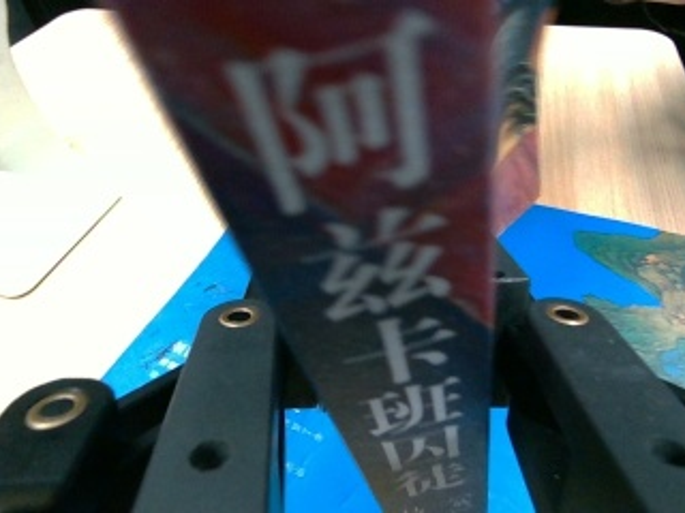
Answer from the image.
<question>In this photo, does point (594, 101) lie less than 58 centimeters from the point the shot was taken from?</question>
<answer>Yes.</answer>
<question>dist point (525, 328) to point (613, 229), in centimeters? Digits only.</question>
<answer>14.1</answer>
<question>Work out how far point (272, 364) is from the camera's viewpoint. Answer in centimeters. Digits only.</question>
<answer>6.5</answer>
